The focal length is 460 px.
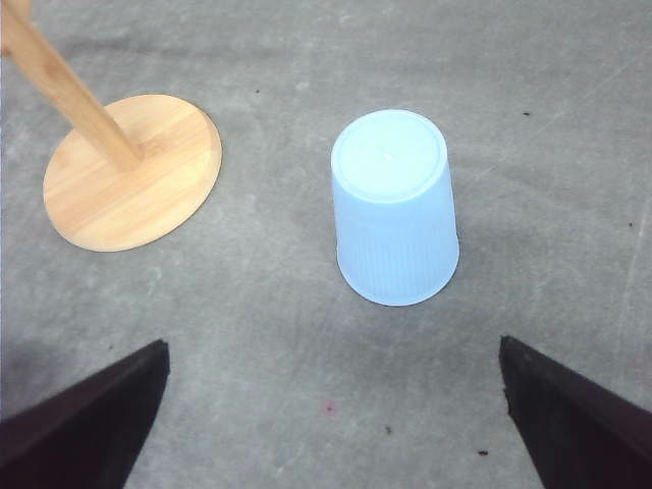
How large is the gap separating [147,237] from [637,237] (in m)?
0.34

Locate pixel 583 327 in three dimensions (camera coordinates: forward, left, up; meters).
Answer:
(0.280, -0.150, -0.051)

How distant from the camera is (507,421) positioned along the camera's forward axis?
10.7cm

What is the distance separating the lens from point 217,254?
340 millimetres

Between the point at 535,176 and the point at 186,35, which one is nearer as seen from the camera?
the point at 535,176

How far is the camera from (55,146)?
0.41 m

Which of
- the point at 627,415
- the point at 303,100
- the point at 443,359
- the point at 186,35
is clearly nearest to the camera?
the point at 627,415

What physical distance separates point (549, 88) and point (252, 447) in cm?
34.0

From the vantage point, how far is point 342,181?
0.22 metres

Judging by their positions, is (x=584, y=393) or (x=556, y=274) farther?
(x=556, y=274)

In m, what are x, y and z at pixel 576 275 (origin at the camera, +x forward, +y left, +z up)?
(0.295, -0.154, -0.021)

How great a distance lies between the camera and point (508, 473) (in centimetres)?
25.1

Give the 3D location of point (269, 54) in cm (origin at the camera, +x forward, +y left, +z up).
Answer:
(42.9, 6.1, 17.5)

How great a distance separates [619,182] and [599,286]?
0.08 m

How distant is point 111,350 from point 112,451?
0.26 metres

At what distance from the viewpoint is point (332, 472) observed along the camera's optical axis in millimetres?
264

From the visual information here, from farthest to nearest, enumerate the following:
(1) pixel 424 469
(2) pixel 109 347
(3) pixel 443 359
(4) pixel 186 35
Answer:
(4) pixel 186 35 > (2) pixel 109 347 > (3) pixel 443 359 > (1) pixel 424 469

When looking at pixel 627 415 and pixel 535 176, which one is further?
pixel 535 176

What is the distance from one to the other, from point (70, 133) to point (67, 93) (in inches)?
4.70

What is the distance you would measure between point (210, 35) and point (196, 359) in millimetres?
318

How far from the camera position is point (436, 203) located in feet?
0.75

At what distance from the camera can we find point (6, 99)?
1.489ft

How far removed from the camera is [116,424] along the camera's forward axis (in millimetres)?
87
